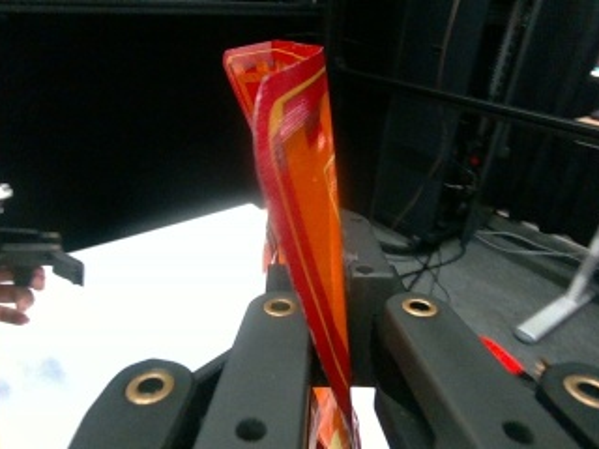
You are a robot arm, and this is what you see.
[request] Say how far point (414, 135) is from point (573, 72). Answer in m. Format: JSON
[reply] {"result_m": 0.85}
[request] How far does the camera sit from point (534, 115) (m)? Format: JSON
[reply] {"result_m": 1.05}
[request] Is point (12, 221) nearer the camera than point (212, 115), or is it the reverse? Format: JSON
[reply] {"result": "point (12, 221)"}
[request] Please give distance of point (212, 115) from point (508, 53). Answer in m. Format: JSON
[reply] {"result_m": 1.42}
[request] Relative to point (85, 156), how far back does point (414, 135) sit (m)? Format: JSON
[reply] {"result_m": 0.40}
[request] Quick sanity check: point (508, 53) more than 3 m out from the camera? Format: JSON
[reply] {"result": false}
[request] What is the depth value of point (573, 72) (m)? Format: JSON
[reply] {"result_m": 1.83}
